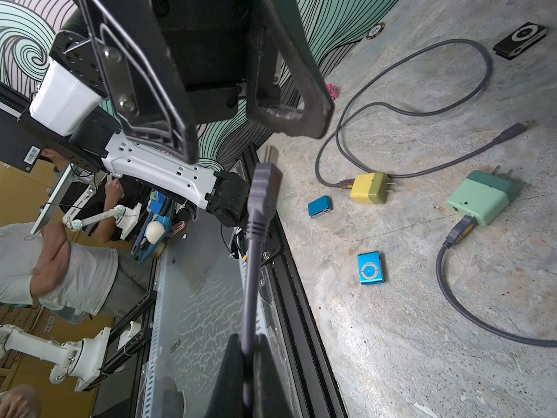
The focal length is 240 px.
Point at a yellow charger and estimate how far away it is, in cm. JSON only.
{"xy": [371, 188], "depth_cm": 36.2}
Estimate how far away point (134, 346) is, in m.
0.706
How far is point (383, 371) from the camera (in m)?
0.279
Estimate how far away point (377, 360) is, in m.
0.287
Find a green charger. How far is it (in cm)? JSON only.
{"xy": [483, 201], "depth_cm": 26.0}
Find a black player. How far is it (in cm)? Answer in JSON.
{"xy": [520, 39], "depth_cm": 31.7}
